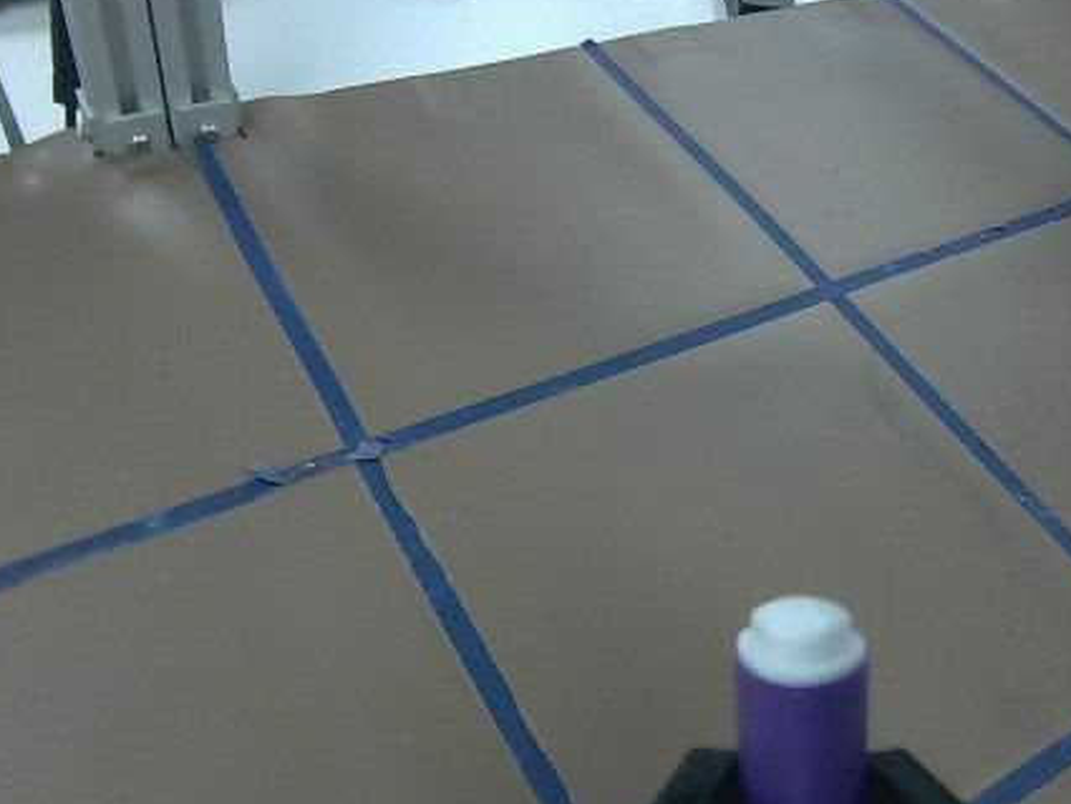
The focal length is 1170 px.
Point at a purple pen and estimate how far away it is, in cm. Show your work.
Location: (802, 648)
Opposite edges: (744, 793), (863, 793)
Size in pixels = 863 - 744 = 119 px
Physical size: about 1.4 cm
Distance = focal length * physical size / size in pixels = 1170 * 1.4 / 119 = 13.8 cm
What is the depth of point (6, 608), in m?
0.393
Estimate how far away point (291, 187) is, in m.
0.565
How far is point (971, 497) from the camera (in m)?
0.506
